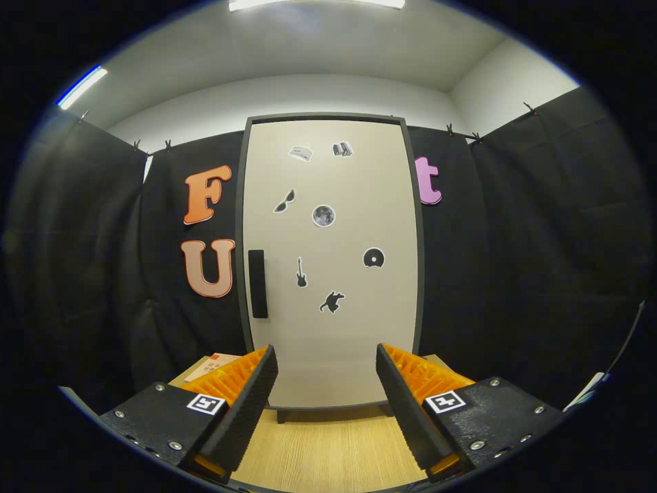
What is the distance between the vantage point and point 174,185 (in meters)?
0.990

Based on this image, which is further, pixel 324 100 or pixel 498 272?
pixel 324 100

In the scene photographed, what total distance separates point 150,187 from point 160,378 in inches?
52.18

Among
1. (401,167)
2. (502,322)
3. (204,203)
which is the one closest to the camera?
(401,167)

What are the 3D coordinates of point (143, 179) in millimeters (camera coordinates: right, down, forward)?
(-1129, -489, 965)

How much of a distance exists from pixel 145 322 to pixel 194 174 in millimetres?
1007

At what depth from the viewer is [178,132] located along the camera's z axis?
3.551 ft

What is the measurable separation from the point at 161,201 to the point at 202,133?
0.562 m

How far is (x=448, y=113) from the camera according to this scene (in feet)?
3.746

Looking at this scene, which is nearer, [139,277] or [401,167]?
[401,167]

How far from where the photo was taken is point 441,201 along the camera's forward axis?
1002 mm

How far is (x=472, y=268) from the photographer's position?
0.982 meters

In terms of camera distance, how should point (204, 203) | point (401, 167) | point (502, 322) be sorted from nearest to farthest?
point (401, 167)
point (502, 322)
point (204, 203)

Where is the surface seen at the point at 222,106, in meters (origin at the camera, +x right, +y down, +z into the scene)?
(-0.704, -1.097, 1.101)

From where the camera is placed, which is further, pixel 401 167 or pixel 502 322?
pixel 502 322

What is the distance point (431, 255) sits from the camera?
994 mm

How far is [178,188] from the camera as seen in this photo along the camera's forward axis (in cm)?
99.1

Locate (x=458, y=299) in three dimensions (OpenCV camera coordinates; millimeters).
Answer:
(676, 308, 997)

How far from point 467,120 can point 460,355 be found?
160.9 cm

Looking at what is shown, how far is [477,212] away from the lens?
3.155 ft

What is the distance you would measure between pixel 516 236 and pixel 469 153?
0.587 meters

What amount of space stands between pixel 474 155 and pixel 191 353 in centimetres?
199.1

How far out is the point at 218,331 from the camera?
94.3cm
